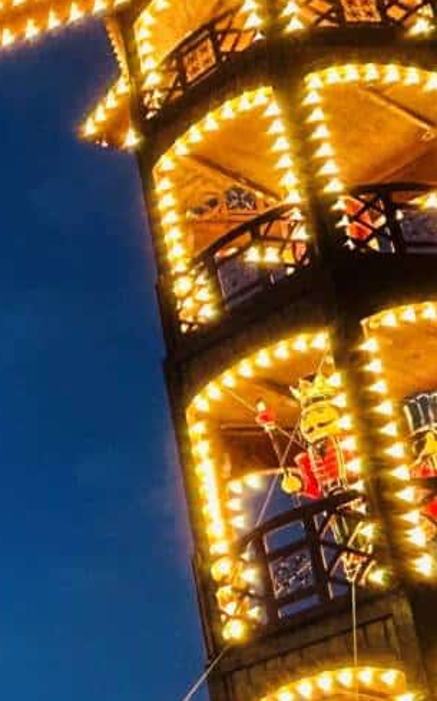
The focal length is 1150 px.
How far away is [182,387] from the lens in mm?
14007

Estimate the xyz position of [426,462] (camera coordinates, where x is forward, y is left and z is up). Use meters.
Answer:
(13.49, -2.48, -1.33)

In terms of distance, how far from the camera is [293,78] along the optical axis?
47.0ft

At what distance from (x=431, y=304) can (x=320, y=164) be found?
2321mm

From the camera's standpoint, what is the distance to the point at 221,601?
12.8 metres

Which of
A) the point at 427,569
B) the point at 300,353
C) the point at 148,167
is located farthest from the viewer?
the point at 148,167

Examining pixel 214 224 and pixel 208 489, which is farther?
pixel 214 224

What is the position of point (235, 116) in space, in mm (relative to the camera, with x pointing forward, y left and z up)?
(14952, -230, 3010)

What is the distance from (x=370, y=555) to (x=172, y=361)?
4.00 m

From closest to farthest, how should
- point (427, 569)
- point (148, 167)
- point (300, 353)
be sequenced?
1. point (427, 569)
2. point (300, 353)
3. point (148, 167)

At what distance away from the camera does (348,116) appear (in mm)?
15459

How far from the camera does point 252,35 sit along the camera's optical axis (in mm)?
15777

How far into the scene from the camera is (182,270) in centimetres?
1499

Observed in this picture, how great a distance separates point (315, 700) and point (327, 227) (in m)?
5.29

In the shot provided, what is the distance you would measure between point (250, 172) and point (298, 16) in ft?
7.76

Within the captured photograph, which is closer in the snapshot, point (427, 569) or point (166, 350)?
point (427, 569)

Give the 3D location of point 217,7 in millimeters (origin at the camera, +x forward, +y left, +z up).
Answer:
(17467, 9, 5130)

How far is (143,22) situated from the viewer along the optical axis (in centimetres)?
1701

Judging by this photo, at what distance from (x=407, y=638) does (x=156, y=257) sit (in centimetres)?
663

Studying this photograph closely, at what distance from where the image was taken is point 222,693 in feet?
40.1

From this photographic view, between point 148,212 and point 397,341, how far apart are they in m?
4.14

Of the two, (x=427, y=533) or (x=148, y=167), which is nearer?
(x=427, y=533)

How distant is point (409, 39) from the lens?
14.9 meters
